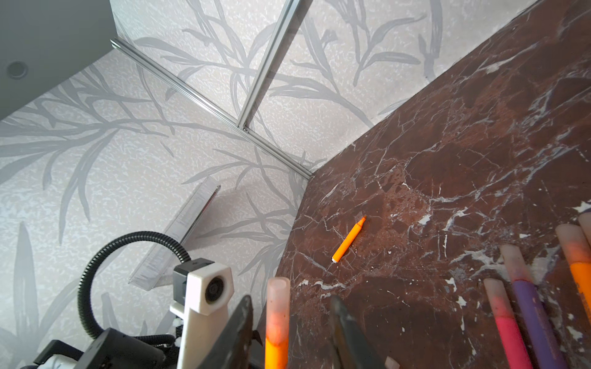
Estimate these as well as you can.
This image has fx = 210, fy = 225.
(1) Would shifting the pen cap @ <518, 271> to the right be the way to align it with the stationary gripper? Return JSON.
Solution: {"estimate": false}
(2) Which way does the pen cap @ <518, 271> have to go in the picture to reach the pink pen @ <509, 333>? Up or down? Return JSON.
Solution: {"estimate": "down"}
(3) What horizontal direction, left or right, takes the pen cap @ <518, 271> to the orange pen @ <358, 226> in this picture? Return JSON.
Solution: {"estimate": "left"}
